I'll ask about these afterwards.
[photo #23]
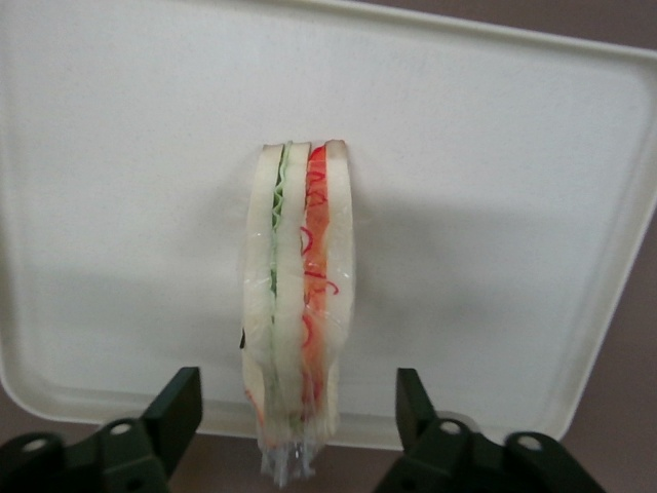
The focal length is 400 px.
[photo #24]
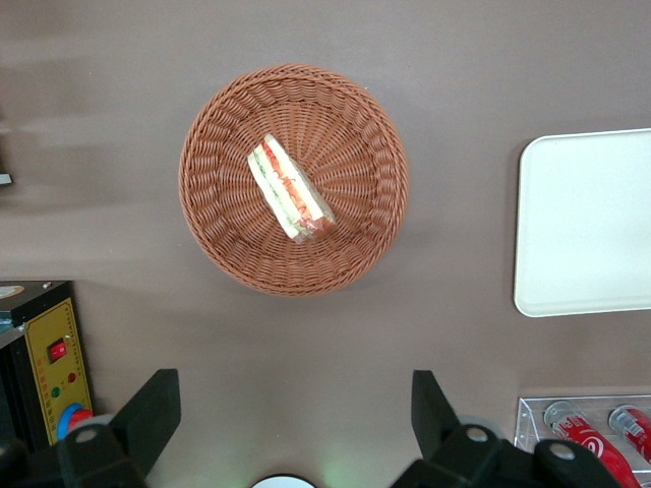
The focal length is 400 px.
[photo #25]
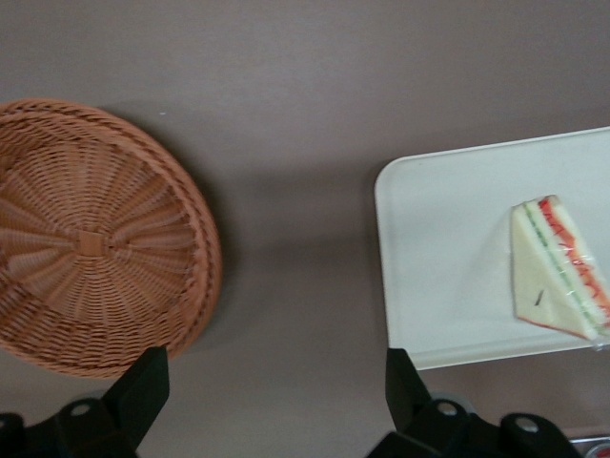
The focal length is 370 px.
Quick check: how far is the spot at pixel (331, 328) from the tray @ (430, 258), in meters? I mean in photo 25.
0.146

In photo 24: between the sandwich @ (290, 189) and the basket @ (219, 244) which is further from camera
basket

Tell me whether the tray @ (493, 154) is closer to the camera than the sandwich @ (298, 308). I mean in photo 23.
no

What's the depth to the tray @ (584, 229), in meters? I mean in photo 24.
0.568

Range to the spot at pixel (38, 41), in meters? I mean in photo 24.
0.509

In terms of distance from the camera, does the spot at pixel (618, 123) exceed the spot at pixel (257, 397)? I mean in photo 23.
yes

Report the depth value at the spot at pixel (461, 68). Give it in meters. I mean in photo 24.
0.515

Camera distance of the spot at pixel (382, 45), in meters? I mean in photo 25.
0.357

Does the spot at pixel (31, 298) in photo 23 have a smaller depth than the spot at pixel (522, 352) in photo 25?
yes

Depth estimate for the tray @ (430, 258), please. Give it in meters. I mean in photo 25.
0.424

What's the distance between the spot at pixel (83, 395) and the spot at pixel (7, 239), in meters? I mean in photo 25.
0.226

